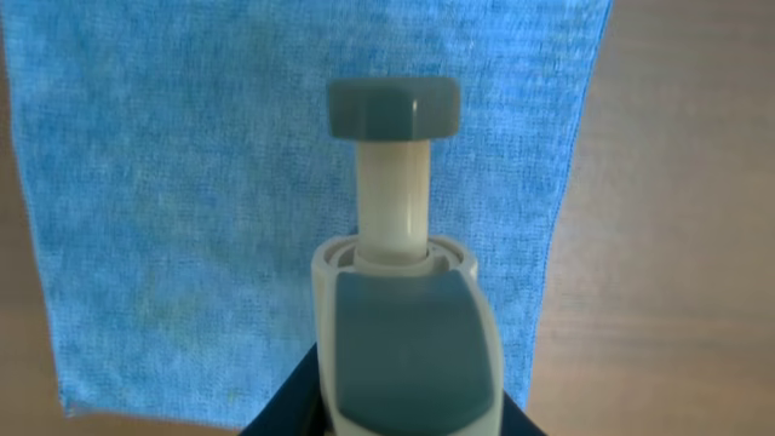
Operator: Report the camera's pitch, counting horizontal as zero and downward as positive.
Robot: 76°
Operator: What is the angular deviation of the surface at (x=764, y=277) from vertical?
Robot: 90°
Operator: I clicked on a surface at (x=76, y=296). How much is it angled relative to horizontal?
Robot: 1°
